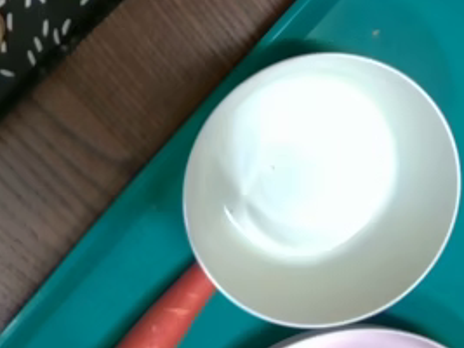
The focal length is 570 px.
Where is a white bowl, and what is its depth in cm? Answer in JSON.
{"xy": [324, 174], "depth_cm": 28.1}
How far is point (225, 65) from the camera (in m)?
0.268
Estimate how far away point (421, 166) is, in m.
0.263
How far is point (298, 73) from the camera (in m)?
0.248
